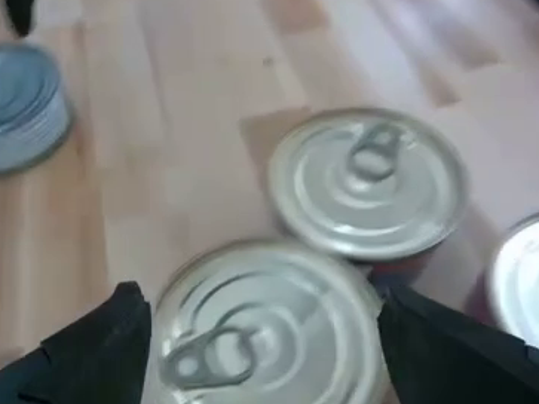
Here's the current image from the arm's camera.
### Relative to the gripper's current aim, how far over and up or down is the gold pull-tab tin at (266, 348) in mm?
Move 7 mm to the right and 45 mm down to align with the gold pull-tab tin at (266, 348).

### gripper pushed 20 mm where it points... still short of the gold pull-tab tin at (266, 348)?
yes

